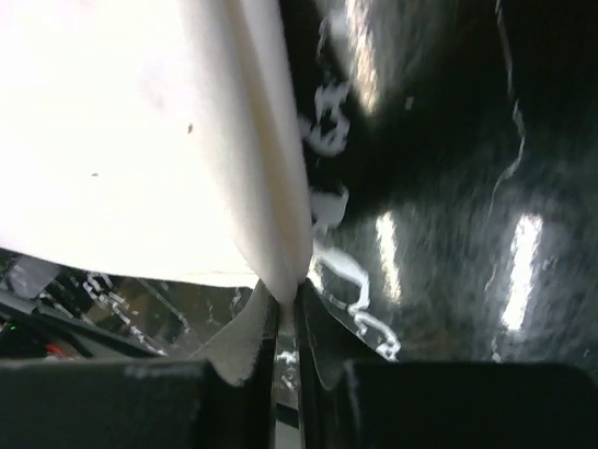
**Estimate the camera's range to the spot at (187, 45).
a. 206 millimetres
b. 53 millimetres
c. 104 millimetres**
c

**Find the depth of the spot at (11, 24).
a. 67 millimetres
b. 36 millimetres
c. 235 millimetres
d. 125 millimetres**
d

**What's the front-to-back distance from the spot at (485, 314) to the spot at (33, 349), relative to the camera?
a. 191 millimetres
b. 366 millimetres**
b

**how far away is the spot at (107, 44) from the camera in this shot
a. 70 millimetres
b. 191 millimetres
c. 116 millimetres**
c

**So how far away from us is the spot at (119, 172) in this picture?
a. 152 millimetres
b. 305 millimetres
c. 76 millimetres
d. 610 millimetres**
a

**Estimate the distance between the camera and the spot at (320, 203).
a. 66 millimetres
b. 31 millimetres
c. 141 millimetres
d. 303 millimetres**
c

